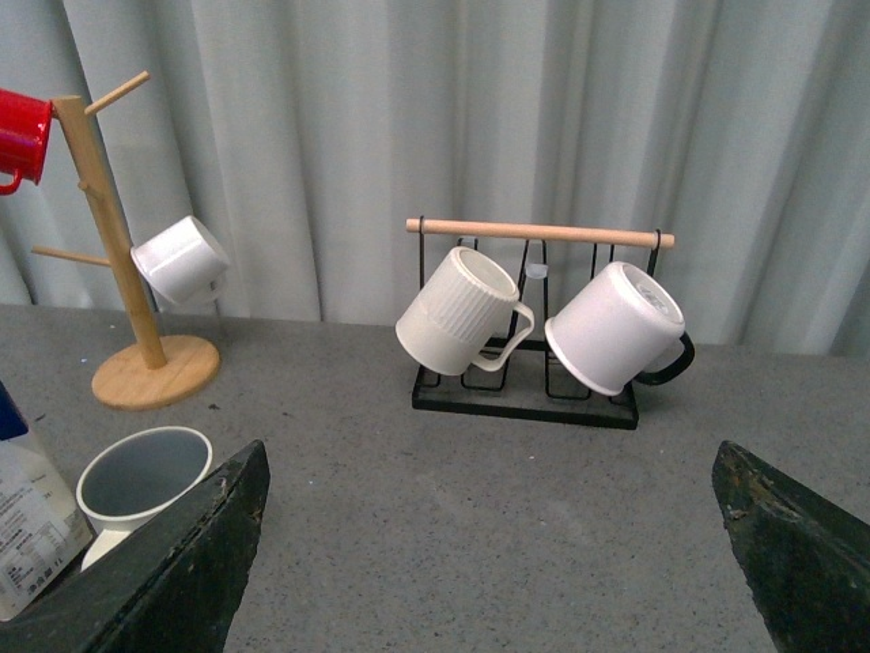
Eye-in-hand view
How far do I need to slide sideways to line up with the milk @ (21, 532), in cm?
26.6 cm to the left
The cup @ (143, 476) within 87 cm of the fingers' ends? Return a boolean.
True
I need the approach-axis distance from the fingertips to the milk @ (21, 532). Measure in cm.
15.0 cm
